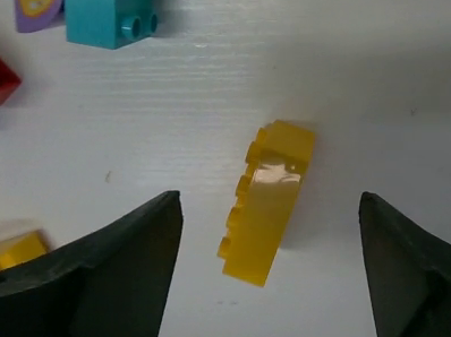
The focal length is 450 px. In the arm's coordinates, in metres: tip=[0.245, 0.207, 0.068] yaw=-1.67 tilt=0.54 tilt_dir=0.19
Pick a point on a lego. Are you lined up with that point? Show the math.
Lego: at (280, 150)
Where the gripper would land: (281, 178)
Offset right in the picture ≈ -0.001 m
Offset up in the picture ≈ 0.009 m
Picture right, in the arm's axes = (cos(yaw), sin(yaw)) = (cos(-1.67), sin(-1.67)) = (-0.099, -0.995)
Picture up, in the arm's axes = (-sin(yaw), cos(yaw)) = (0.995, -0.099)
Move = offset right * picture right + offset up * picture up = -0.001 * (-0.099, -0.995) + 0.009 * (0.995, -0.099) = (0.009, 0.000) m
New position = tip + move = (0.245, 0.207) + (0.009, 0.000) = (0.254, 0.207) m
Length of the move = sqrt(0.009^2 + 0.000^2) = 0.009 m
Lined up (within 0.02 m)? 0.009 < 0.02, so yes
